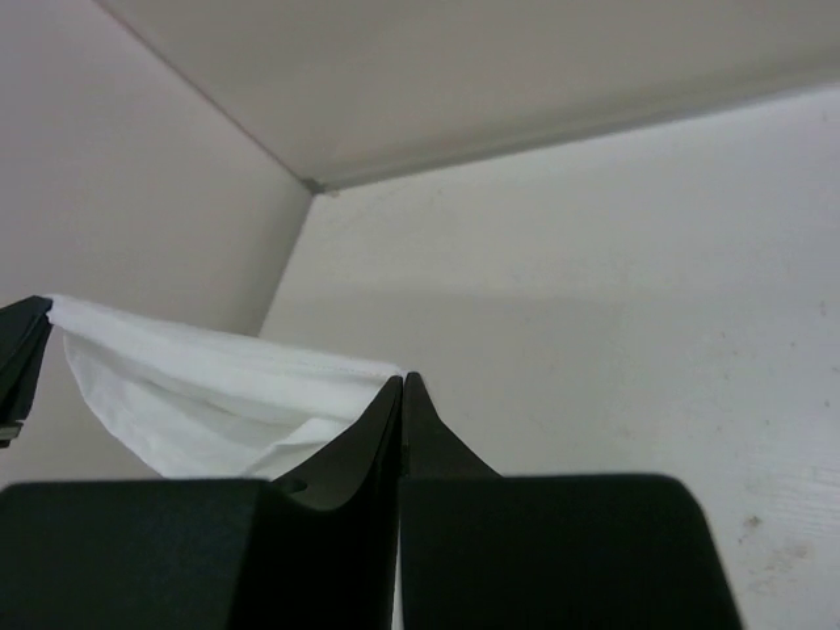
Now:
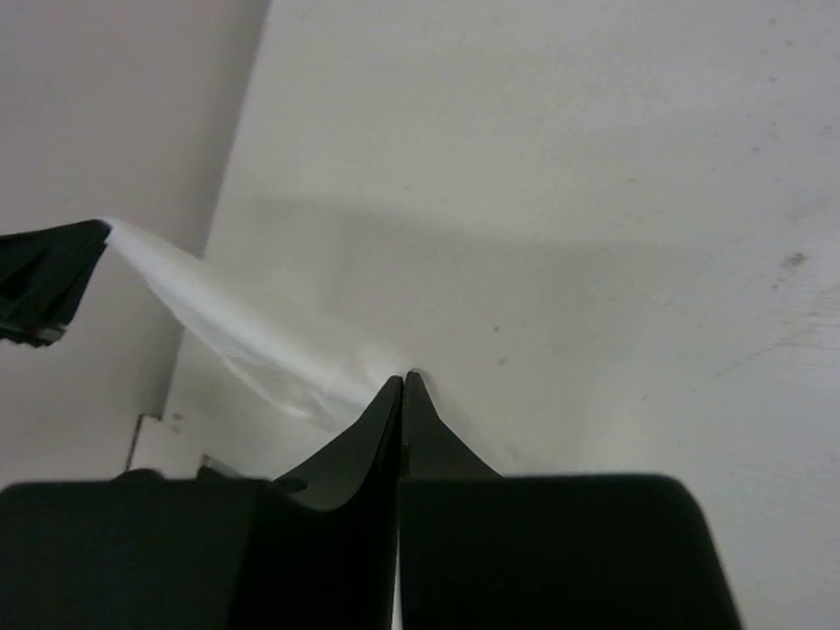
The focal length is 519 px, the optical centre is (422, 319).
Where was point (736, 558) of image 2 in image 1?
out of view
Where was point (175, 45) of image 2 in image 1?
[239, 238]
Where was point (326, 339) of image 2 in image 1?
hidden
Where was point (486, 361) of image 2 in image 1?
hidden
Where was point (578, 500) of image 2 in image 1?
on the gripper
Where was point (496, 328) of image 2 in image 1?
hidden
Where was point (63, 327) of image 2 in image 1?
moved
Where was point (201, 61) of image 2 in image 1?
[257, 250]
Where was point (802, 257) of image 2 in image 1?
[763, 525]
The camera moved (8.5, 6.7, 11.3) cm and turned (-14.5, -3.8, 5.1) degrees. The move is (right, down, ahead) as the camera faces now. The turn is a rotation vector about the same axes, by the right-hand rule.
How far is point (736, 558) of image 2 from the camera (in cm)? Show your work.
Match in image 1: out of view, so can't triangulate
Depth: about 27.6 cm
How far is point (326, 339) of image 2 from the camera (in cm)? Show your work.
Match in image 1: hidden, so can't triangulate
Depth: about 22.9 cm
